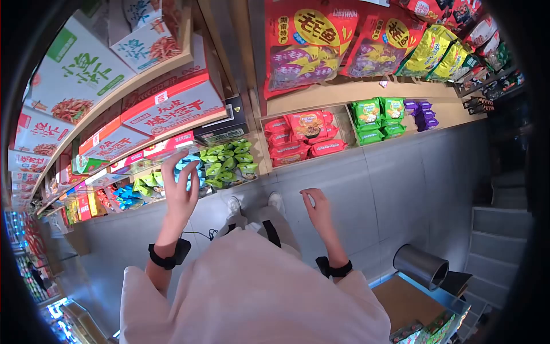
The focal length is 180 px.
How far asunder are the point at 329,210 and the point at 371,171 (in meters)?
1.327

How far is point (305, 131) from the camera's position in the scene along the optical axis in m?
0.656

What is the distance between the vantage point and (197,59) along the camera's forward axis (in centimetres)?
24.8

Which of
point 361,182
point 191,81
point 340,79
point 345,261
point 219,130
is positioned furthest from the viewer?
point 361,182

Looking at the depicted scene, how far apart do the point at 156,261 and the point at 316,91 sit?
802 mm

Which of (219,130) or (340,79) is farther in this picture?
(340,79)

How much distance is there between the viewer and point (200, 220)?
1411 mm

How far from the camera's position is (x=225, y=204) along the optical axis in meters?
1.404

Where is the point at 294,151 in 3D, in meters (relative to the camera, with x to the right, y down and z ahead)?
(0.098, -0.088, 0.713)

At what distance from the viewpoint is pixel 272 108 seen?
68.0 centimetres

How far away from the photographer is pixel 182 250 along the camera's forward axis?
1.144 ft

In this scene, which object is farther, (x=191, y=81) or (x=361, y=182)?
(x=361, y=182)

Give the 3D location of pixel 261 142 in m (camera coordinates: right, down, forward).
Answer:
(-0.041, -0.142, 0.819)

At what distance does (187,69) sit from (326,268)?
1.821 ft

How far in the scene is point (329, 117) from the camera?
0.741m

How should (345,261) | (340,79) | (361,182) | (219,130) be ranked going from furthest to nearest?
(361,182)
(340,79)
(219,130)
(345,261)

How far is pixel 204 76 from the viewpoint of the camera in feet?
0.808

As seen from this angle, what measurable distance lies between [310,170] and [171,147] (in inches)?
45.49

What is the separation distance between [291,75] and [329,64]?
0.356 ft

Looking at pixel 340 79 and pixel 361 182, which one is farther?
pixel 361 182

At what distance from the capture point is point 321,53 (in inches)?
13.34

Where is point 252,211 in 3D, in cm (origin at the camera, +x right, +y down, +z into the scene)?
(-14.4, 30.3, 137.6)

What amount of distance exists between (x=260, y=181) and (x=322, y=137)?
0.825m
